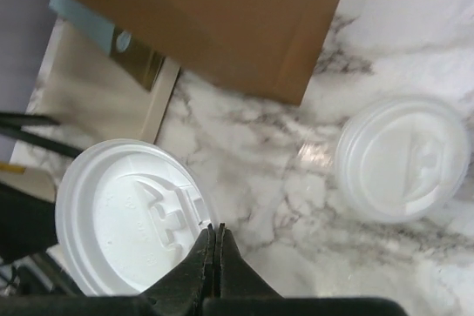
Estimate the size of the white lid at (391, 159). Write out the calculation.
Real size ≈ 9.1 cm
Edge pixels: (335, 159), (469, 159)
Apparent size = 469 − 335 = 134 px
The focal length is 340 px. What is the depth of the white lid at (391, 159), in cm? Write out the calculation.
Depth = focal length × real size ÷ apparent size = 340 × 9.1 ÷ 134 = 23.1 cm
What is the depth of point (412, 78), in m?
0.282
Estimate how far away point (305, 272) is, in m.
0.314
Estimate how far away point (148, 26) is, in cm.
23.8
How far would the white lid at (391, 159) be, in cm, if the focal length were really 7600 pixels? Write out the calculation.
Depth = focal length × real size ÷ apparent size = 7600 × 9.1 ÷ 134 = 516.1 cm
